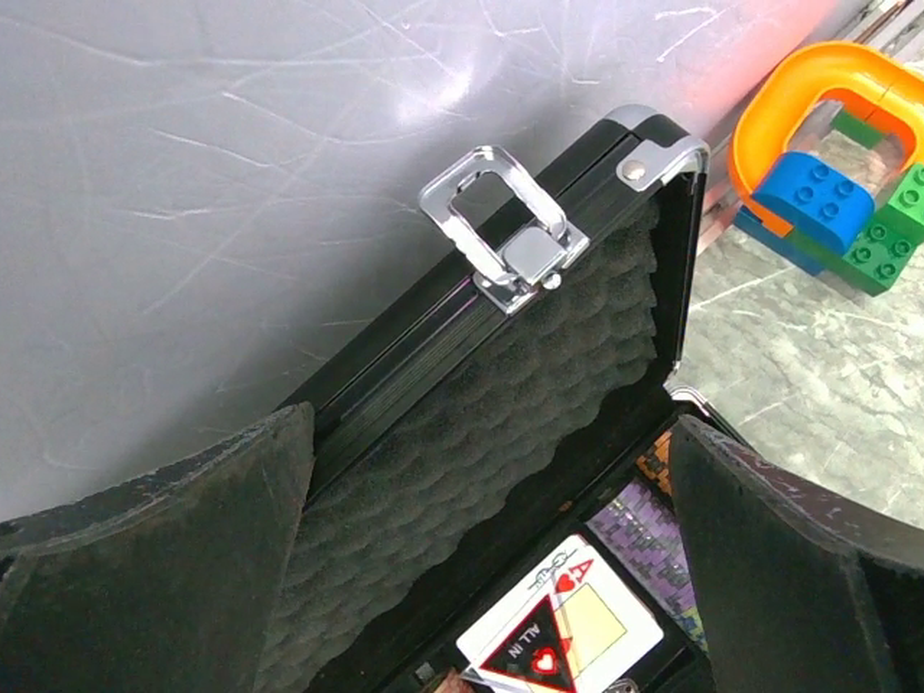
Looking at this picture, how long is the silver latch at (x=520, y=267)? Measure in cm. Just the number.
3.9

